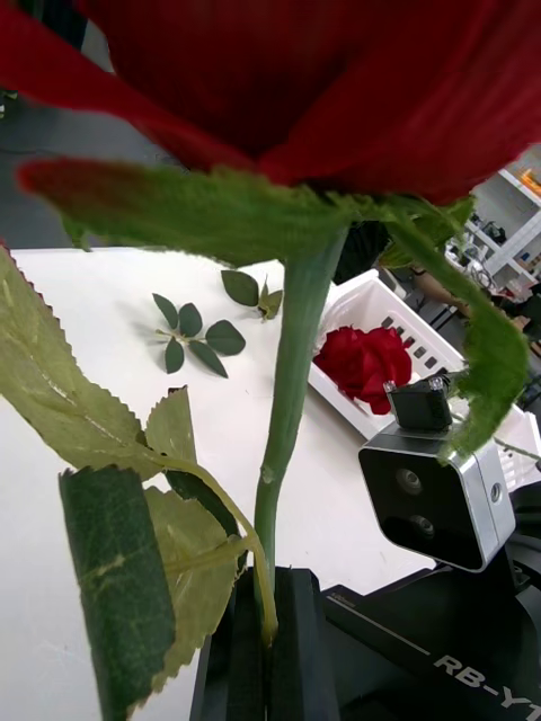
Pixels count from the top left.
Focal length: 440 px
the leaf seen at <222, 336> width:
5 centimeters
